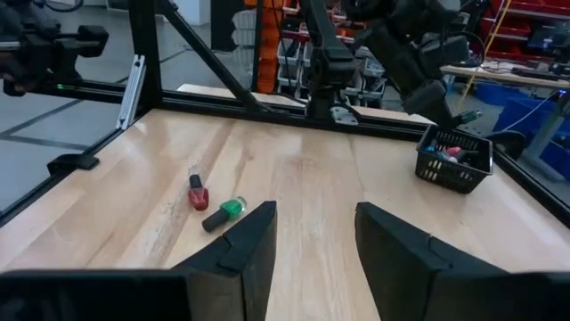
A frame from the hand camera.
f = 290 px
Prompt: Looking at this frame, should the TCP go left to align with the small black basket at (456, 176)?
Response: No

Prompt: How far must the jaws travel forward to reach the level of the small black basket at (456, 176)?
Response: About 0.320 metres, forward only.

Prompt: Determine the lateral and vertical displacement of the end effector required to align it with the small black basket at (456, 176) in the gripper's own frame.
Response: You'd move 0.255 metres right and 0.125 metres down.

